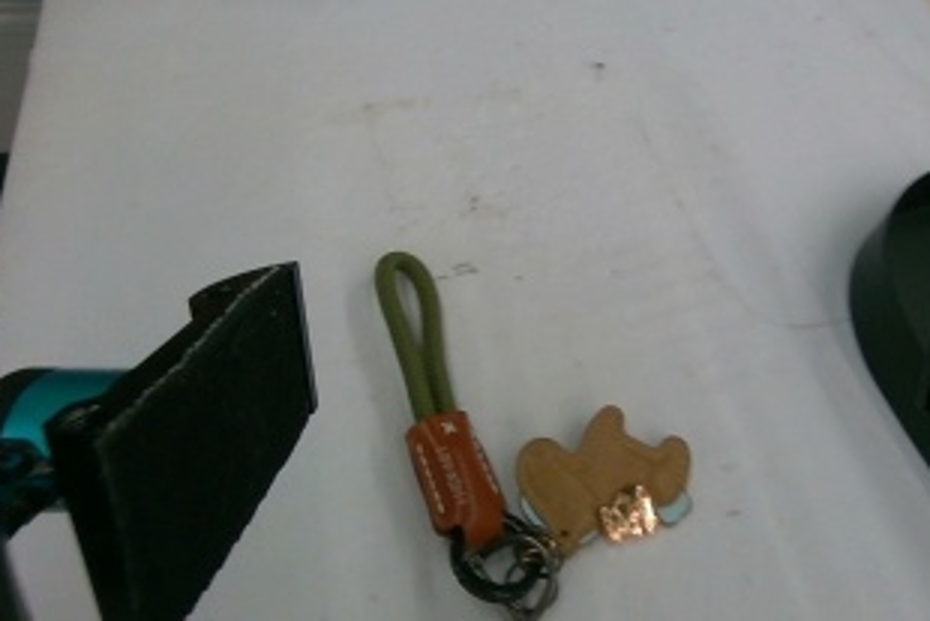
What does the orange tag measure lengthwise?
(1) 0.009 m
(2) 0.024 m
(3) 0.015 m
(4) 0.040 m
-> (4)
Depth of the orange tag from the viewer?
(1) 0.279 m
(2) 0.195 m
(3) 0.137 m
-> (2)
teleop here, will the orange tag fit between the pads at 0.05 m open?
(1) No
(2) Yes
-> (2)
